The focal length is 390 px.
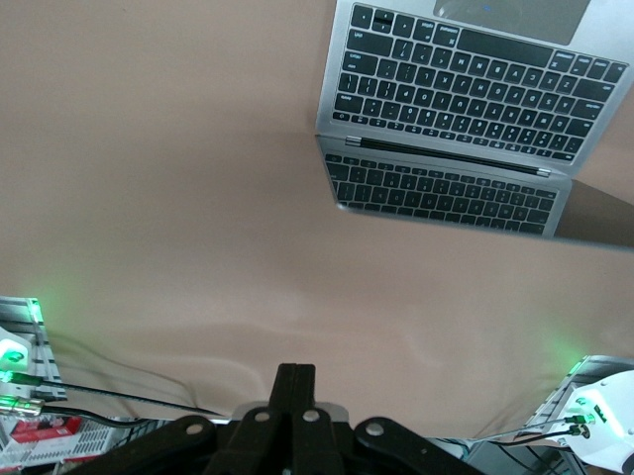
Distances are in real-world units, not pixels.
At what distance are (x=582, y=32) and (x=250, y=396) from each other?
63.0 centimetres

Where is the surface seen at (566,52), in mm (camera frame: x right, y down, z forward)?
(231, -178, 358)

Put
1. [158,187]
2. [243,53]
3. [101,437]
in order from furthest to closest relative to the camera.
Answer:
[101,437]
[158,187]
[243,53]

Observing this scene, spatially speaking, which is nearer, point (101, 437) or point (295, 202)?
point (295, 202)

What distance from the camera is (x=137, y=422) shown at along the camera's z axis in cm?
63.8

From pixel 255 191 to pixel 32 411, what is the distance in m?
0.495

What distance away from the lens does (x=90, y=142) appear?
0.381 meters

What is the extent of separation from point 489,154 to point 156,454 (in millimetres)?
411

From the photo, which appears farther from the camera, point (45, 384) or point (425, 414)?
point (425, 414)

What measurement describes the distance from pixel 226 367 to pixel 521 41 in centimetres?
54.8

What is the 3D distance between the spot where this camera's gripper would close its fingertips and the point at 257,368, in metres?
0.449

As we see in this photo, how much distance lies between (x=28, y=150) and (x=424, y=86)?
0.399 m

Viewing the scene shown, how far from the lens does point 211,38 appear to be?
33.8cm

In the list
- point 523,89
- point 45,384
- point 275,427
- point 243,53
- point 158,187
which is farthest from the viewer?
point 45,384

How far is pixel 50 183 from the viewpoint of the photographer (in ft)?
1.320

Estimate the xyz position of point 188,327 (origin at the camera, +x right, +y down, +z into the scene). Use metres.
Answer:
(-0.181, 0.118, 0.529)

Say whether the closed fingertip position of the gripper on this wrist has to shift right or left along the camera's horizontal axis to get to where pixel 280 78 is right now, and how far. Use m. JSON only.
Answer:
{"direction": "left", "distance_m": 0.027}

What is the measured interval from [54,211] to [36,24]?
187mm

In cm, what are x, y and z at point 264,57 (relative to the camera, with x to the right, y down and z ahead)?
(-5.0, -16.9, 35.0)

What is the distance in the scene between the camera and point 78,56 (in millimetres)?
339

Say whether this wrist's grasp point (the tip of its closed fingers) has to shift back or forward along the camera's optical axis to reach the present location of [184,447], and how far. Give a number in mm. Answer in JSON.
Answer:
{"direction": "back", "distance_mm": 63}

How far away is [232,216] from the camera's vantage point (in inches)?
17.21

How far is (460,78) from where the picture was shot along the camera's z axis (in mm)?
364

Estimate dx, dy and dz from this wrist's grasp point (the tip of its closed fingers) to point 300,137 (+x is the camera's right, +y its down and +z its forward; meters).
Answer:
(-0.010, -0.169, 0.228)

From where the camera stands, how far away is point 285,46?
0.345 meters

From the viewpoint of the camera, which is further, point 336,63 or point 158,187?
point 158,187

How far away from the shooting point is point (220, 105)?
0.370 meters
